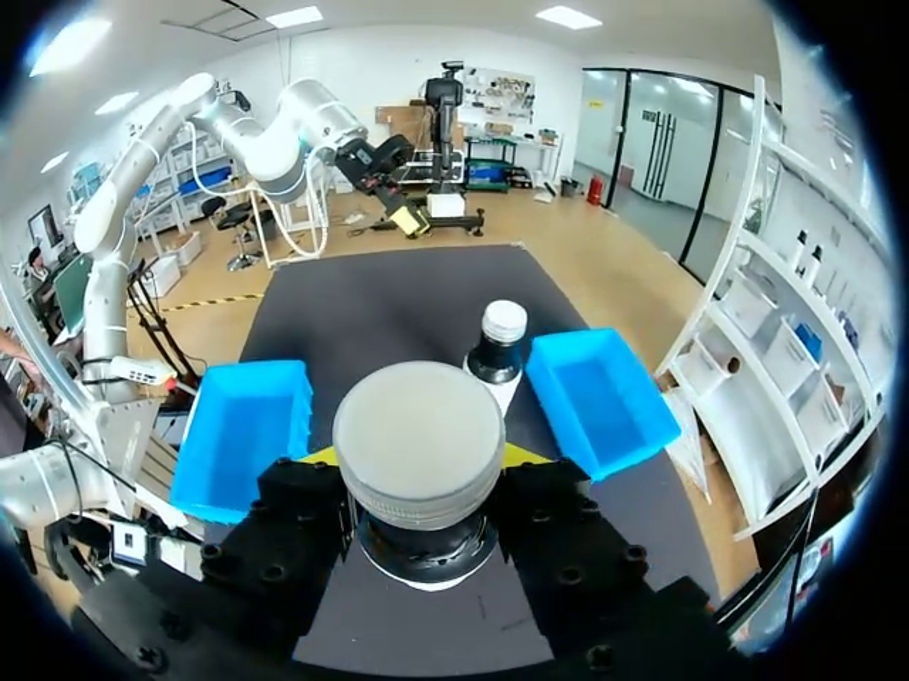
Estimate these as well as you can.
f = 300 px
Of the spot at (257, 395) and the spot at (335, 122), the spot at (335, 122) is higher.
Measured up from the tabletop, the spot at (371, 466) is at 11.8 inches.
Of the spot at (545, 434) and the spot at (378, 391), the spot at (378, 391) is higher.
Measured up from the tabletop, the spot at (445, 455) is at 11.9 inches.
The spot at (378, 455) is 11.8 inches above the tabletop.
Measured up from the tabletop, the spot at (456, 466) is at 11.9 inches.
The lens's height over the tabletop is 14.4 inches.
